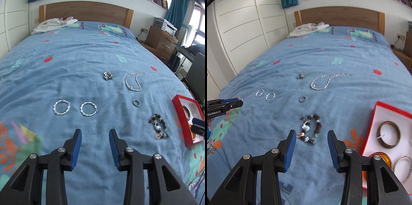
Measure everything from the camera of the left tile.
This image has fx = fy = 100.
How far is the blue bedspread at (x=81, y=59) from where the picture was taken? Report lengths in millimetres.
362 millimetres or so.
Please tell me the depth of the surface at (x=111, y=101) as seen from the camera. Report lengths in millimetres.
Estimated at 256 millimetres.
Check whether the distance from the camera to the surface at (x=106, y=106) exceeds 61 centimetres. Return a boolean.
false
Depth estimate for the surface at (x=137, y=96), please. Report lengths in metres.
I'd say 0.286 metres.
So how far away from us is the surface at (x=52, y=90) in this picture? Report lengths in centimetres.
About 24.0 centimetres from the camera.
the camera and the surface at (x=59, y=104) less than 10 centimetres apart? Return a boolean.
false
